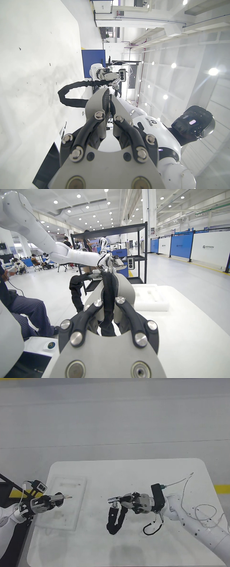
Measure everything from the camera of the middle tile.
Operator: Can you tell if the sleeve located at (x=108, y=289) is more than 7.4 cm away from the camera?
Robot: yes
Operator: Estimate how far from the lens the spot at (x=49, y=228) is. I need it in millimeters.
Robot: about 5554 mm
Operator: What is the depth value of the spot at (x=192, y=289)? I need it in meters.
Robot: about 1.498 m
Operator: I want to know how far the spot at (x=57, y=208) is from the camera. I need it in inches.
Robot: about 200.5 in
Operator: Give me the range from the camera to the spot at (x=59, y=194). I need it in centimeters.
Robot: about 421.6 cm
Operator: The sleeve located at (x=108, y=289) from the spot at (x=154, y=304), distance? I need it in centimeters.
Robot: about 34.9 cm
